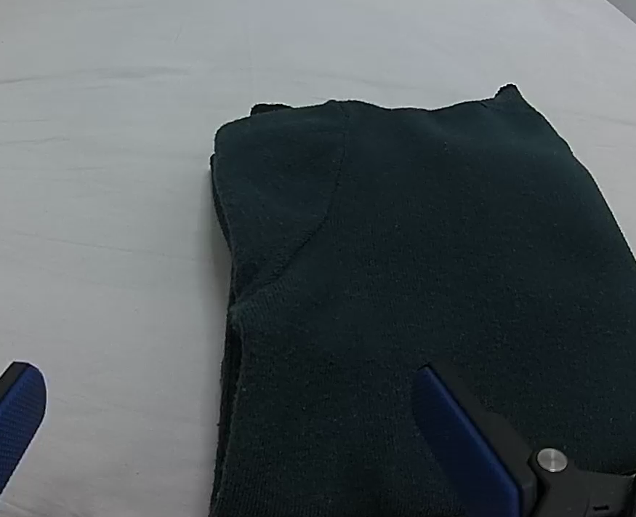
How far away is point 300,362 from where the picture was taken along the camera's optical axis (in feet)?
0.56

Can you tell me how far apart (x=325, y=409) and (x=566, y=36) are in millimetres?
653

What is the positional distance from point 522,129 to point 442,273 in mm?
145

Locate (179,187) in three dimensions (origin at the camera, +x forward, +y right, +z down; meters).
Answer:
(0.254, -0.082, -0.042)

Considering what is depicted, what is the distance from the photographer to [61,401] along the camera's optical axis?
0.17 metres

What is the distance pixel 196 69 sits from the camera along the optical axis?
342mm

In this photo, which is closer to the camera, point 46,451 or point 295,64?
point 46,451

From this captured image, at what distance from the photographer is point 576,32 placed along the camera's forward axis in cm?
55.9

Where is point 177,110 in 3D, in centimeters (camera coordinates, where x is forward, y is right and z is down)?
(30.3, -10.0, -10.8)

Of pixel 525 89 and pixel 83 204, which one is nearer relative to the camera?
pixel 83 204

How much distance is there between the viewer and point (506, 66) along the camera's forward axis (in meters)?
0.42

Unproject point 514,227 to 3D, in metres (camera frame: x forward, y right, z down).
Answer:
(0.213, 0.102, -0.014)

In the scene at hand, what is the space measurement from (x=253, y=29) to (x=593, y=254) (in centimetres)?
36.3

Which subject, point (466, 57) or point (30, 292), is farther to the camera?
point (466, 57)

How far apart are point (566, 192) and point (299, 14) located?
0.35 meters

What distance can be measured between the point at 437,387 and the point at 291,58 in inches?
13.34

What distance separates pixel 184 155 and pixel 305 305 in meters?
0.15

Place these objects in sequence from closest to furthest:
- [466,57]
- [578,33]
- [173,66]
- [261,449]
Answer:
1. [261,449]
2. [173,66]
3. [466,57]
4. [578,33]

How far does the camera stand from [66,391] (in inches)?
6.70

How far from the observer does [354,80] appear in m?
0.36

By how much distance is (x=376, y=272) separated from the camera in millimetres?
198

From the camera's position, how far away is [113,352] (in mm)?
187

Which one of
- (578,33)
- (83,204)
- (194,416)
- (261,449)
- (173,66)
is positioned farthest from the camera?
(578,33)
